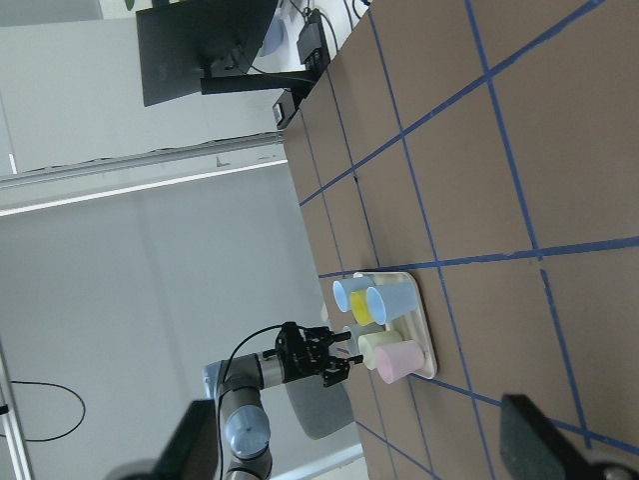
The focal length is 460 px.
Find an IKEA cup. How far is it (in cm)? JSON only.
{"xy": [400, 359], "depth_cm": 92.3}
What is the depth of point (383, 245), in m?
1.004
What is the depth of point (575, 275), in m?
0.551
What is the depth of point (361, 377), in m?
1.331
